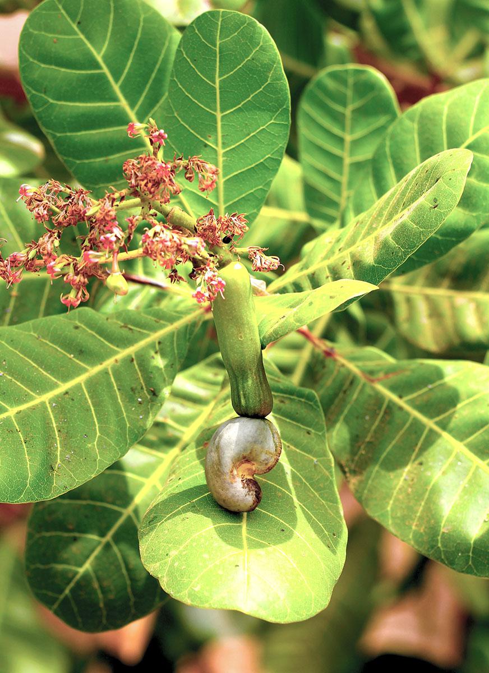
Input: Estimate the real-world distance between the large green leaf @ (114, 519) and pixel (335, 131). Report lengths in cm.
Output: 20.7
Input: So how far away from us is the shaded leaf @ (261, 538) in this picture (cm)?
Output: 32.8
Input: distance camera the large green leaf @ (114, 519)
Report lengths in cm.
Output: 41.7
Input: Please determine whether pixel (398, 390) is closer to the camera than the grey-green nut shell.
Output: No.
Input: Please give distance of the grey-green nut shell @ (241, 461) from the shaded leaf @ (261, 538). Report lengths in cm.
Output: 2.6
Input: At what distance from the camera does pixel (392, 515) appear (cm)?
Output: 38.3
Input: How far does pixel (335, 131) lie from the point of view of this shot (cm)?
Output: 48.2
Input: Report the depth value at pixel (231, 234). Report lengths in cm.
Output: 35.1
